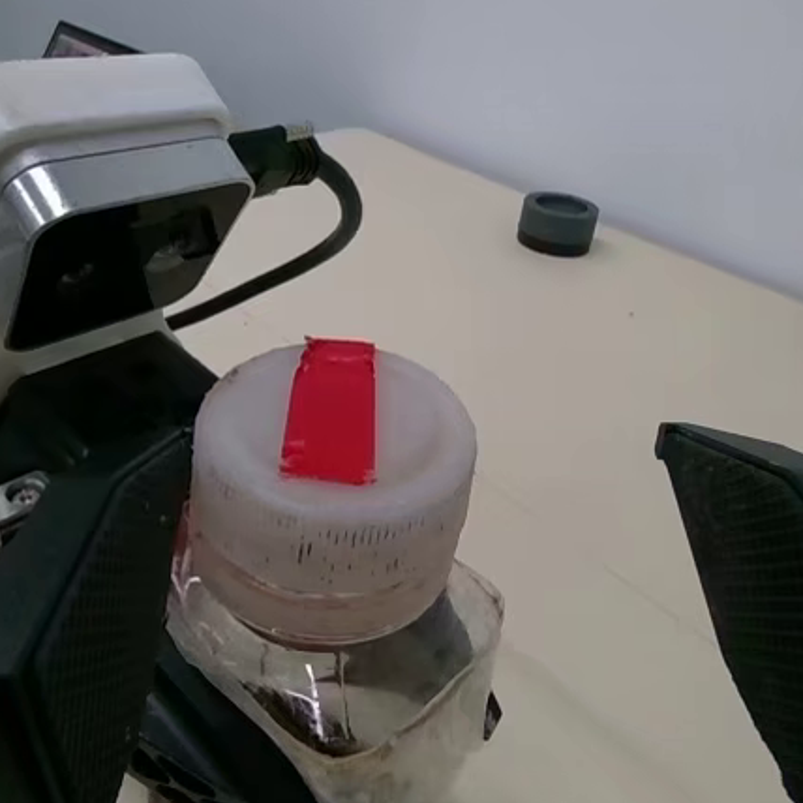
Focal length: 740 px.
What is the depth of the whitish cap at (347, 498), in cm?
10.3
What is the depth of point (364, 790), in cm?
11.3
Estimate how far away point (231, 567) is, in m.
0.104
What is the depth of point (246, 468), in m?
0.100
